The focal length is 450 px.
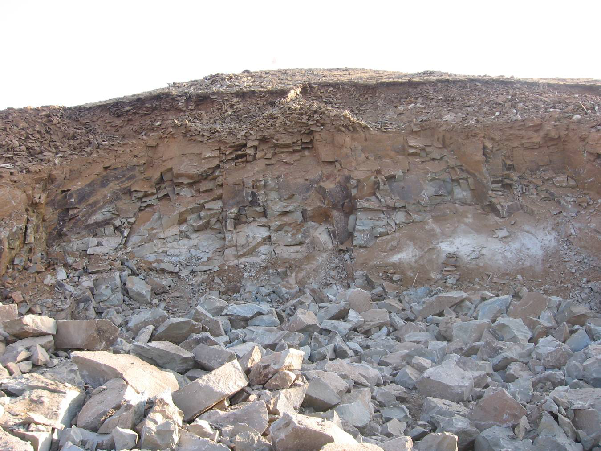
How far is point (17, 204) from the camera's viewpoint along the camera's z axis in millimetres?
8547

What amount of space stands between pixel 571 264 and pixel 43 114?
1136 centimetres

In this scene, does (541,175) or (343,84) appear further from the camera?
(343,84)

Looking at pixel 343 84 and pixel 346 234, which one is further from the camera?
pixel 343 84

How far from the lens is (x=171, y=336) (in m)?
5.38

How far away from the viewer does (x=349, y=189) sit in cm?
929

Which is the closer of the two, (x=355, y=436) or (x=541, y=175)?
(x=355, y=436)

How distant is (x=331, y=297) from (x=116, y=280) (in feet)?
12.9

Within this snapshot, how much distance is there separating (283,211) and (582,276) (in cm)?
572

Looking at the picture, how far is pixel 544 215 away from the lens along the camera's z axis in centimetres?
890

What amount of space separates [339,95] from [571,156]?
546 centimetres

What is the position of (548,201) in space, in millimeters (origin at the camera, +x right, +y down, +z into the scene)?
(5061, -495, 9094)

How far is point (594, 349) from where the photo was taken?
5.09 meters

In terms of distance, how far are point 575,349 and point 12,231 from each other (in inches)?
366

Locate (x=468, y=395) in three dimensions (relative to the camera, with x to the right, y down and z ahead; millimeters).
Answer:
(1624, 1641, 4320)

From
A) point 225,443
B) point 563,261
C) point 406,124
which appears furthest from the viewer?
point 406,124

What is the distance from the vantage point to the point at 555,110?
9.62 meters

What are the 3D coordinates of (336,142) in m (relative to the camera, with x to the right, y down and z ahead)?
(0.78, -1.78, 9.62)

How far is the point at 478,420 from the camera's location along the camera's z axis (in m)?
3.82

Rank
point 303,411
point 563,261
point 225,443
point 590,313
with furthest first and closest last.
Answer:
point 563,261 > point 590,313 > point 303,411 > point 225,443

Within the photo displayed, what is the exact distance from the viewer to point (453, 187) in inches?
372

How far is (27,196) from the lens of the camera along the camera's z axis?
877 cm

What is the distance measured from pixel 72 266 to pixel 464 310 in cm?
709
